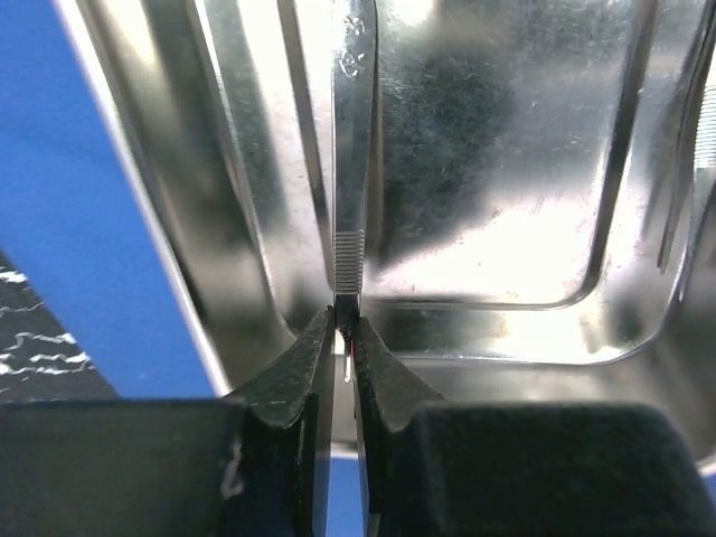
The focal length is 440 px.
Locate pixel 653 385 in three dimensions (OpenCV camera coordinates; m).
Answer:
(0.101, 0.038, 0.144)

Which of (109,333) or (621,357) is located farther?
(109,333)

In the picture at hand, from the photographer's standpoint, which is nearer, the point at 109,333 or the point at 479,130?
the point at 479,130

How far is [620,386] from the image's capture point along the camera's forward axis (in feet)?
0.496

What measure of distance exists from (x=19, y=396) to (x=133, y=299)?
0.496 ft

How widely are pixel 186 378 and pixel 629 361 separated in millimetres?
192

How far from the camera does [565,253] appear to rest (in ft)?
0.465

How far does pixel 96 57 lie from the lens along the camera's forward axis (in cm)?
9.5

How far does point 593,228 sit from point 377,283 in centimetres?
7.3

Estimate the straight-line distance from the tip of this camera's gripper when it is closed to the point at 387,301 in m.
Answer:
0.025

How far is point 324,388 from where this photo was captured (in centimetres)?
8.6

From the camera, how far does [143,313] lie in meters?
0.196

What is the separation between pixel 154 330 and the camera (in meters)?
0.201

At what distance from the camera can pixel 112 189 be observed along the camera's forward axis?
16.1cm

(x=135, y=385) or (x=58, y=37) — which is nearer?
(x=58, y=37)

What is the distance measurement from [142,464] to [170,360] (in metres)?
0.196

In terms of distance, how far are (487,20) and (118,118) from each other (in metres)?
0.094

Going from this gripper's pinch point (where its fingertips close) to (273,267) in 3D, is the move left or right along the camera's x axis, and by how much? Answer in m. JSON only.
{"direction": "left", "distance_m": 0.027}

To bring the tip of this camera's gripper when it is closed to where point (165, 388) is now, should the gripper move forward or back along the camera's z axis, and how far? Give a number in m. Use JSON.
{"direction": "forward", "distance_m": 0.075}

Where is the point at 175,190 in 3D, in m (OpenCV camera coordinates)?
(-0.047, -0.022, 0.117)

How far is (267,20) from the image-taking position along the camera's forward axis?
0.396ft

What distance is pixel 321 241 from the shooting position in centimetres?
15.7

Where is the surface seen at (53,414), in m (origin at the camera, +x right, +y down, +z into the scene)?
(-0.023, 0.011, 0.034)

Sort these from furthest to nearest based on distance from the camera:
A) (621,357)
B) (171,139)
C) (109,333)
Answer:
(109,333) → (621,357) → (171,139)

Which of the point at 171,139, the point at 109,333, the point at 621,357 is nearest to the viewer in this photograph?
the point at 171,139

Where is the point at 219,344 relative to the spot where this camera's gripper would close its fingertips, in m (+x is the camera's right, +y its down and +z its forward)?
(-0.039, 0.004, -0.010)

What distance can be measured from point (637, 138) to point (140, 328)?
20.4 centimetres
